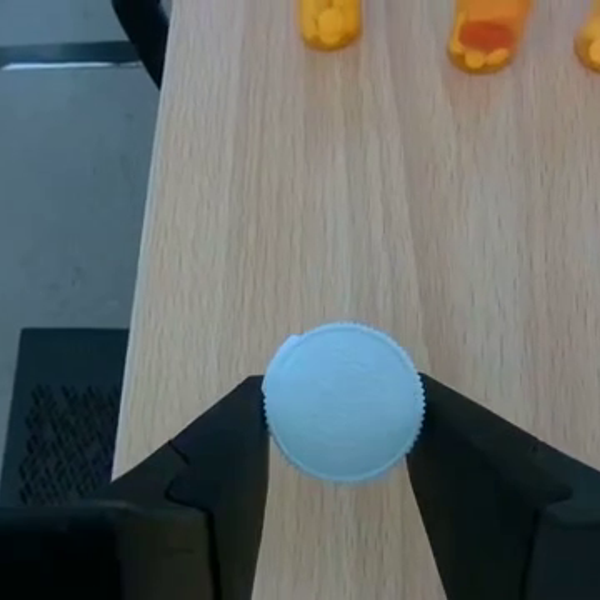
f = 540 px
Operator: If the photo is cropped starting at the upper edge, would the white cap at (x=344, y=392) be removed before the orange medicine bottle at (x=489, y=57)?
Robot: no
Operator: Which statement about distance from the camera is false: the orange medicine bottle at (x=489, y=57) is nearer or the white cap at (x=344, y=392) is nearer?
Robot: the orange medicine bottle is nearer
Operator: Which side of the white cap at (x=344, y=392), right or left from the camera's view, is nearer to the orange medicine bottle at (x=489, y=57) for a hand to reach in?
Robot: right
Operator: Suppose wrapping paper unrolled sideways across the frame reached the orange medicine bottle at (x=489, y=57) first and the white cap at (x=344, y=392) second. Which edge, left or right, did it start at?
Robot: right
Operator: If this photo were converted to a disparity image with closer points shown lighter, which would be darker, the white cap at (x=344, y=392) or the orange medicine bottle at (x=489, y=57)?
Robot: the orange medicine bottle
